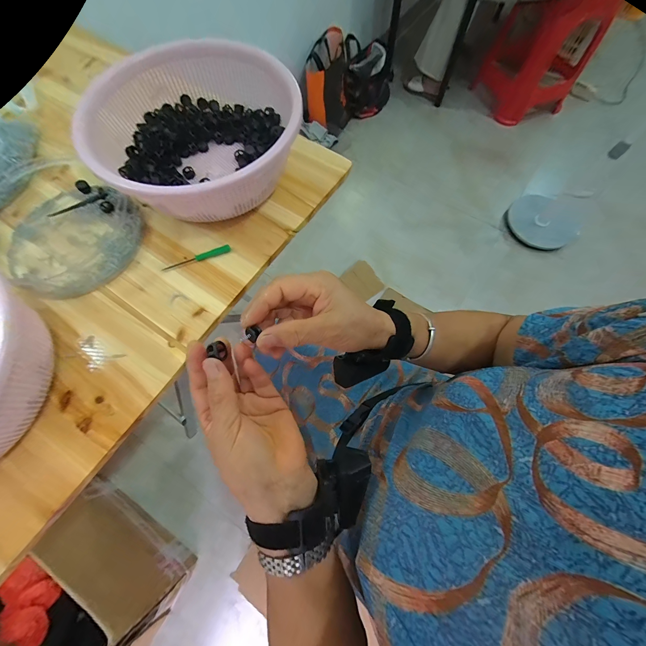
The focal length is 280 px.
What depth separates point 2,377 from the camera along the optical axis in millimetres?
263

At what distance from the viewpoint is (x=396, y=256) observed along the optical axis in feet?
4.903

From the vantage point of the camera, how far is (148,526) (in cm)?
91.6

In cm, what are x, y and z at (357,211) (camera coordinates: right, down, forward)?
(17.4, -56.2, 142.1)

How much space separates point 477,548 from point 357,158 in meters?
1.643

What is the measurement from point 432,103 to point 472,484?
6.875ft

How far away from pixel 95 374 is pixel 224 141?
40.5 centimetres

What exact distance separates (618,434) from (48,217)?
671 mm

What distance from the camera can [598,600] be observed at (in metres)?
0.117

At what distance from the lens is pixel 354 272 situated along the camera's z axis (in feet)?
4.309

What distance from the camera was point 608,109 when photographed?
115.1cm

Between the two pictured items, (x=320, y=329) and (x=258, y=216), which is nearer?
(x=320, y=329)

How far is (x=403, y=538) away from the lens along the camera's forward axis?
19.8 centimetres

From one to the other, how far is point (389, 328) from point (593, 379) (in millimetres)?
145

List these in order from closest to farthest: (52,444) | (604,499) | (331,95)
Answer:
(604,499) < (52,444) < (331,95)

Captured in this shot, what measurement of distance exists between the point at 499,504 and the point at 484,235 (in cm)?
151.7

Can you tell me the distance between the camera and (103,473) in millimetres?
1001

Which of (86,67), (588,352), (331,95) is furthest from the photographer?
(331,95)

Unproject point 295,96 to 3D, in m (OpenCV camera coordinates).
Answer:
(-0.037, -0.301, 0.376)

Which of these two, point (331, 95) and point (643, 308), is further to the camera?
point (331, 95)

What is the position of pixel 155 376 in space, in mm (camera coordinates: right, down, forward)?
(-206, 66, 347)

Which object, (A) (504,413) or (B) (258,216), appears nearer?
(A) (504,413)

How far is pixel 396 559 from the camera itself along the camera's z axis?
0.631 ft
